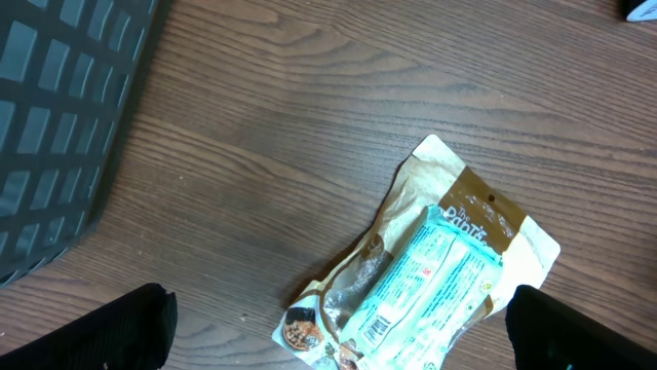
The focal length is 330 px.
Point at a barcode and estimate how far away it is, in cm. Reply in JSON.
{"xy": [377, 329], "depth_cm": 25.5}
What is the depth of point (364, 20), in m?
0.291
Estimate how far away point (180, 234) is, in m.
0.300
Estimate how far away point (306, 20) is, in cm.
29.0
